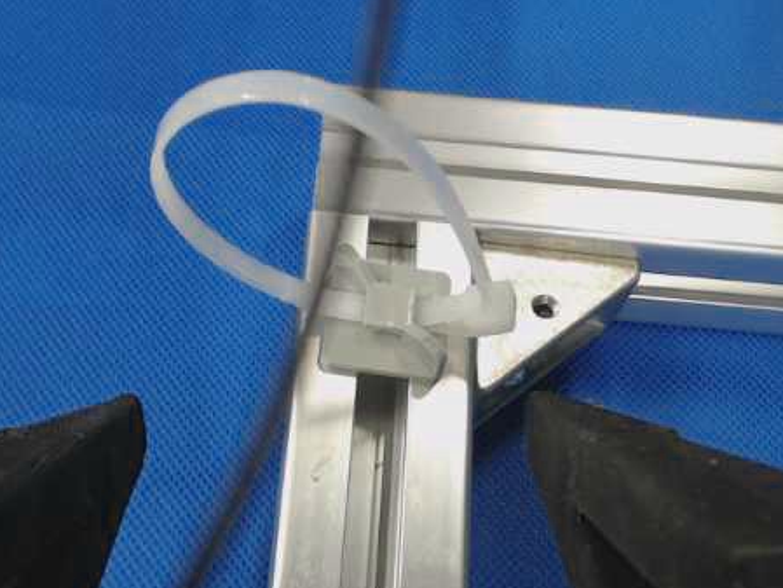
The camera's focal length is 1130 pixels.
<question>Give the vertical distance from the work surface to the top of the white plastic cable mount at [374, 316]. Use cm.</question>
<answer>8.5 cm.</answer>
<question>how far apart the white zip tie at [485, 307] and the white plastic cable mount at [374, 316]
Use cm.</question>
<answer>1.8 cm.</answer>
